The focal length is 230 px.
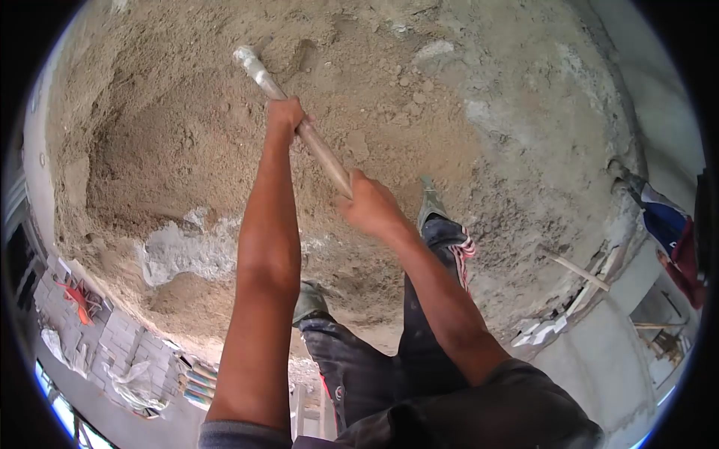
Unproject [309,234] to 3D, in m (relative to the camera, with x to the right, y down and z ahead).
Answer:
(-0.169, 0.019, 0.763)

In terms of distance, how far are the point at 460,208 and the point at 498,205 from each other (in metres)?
0.202

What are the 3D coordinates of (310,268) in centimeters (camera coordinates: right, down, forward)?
(-17.6, 14.1, 80.2)

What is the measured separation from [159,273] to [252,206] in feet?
2.683

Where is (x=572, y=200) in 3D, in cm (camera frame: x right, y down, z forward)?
(121.9, -16.3, 89.7)

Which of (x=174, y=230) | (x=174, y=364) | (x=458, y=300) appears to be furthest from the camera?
(x=174, y=364)

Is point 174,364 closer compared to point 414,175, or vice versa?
point 414,175

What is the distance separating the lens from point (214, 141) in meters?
0.646

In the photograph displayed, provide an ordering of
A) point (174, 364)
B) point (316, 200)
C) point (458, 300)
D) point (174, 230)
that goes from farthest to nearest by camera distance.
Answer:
point (174, 364) > point (174, 230) > point (316, 200) > point (458, 300)

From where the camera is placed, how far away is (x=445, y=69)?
60.5 centimetres

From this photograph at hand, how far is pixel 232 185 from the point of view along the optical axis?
759mm

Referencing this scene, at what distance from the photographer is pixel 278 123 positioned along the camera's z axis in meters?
0.330

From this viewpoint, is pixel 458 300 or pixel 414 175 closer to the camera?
pixel 458 300

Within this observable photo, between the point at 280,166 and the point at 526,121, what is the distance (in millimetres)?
926

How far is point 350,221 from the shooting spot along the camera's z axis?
348 millimetres

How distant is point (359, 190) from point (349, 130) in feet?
1.040

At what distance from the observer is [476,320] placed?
288 millimetres

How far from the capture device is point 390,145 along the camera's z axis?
24.02 inches

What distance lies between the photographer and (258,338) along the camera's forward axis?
19.0cm

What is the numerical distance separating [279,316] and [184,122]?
0.810 metres

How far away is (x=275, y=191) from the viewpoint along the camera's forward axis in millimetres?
300

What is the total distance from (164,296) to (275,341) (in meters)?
1.272

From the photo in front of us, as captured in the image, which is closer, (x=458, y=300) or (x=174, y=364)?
(x=458, y=300)
